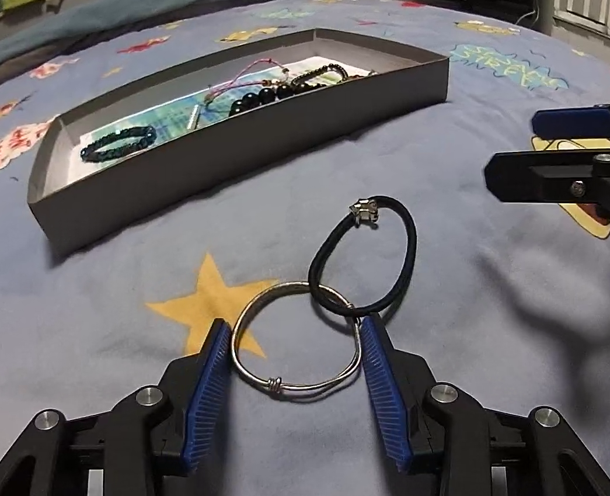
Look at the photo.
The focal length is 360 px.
How far do you reckon pixel (234, 6) is from pixel (35, 364)?
a. 31.3 centimeters
b. 253.1 centimeters
c. 62.8 centimeters
d. 126.0 centimeters
d.
distance from camera to pixel (234, 6)?
a. 220.5 centimeters
b. 101.2 centimeters
b.
the depth at pixel (492, 322)?
a. 18.7 centimeters
b. 12.3 centimeters
b.
Find the real distance, not the image one, between pixel (275, 104) and pixel (348, 341).
a. 12.5 centimeters
b. 56.1 centimeters
c. 118.8 centimeters
d. 26.5 centimeters
a.
What's the z-distance of pixel (35, 364) from the camera?
a. 22.3 centimeters
b. 10.9 centimeters
b.
Depth reading at pixel (219, 363)?
a. 10.1 centimeters
b. 21.7 centimeters
c. 46.5 centimeters
d. 4.7 centimeters
a.
Which is closest to the camera between pixel (114, 65) and pixel (275, 104)?
a. pixel (275, 104)
b. pixel (114, 65)
a.
Let me know the depth of pixel (348, 341).
a. 23.4 centimeters
b. 3.5 centimeters
c. 12.4 centimeters
d. 6.6 centimeters
c.
